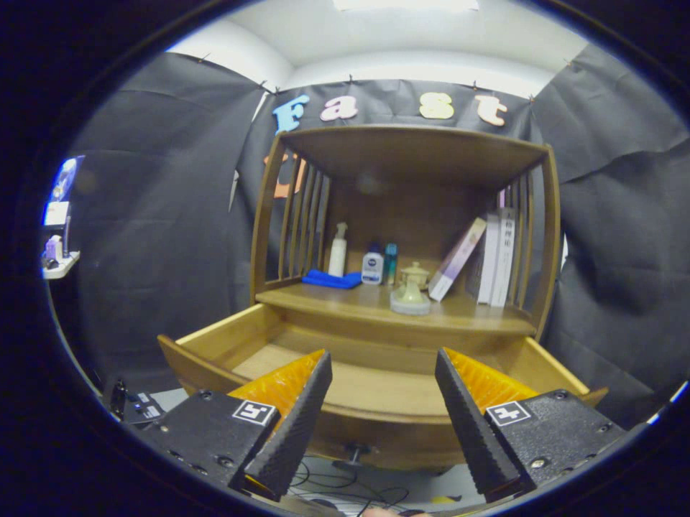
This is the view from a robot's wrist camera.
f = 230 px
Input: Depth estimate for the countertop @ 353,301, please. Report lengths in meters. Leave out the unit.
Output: 0.480
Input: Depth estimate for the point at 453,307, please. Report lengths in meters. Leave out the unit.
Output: 0.439
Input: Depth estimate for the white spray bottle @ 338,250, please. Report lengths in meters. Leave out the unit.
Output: 0.706
